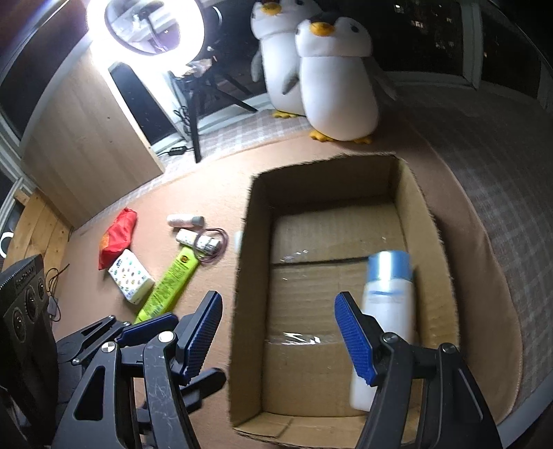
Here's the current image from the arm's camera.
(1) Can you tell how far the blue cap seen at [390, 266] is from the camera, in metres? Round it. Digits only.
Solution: 0.17
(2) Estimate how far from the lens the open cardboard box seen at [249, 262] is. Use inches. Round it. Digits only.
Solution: 8
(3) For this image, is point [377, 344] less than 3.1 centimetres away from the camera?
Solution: no
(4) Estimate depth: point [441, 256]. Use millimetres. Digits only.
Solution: 132
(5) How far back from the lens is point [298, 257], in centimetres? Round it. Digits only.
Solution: 23
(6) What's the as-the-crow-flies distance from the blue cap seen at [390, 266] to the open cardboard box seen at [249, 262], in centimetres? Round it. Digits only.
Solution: 13
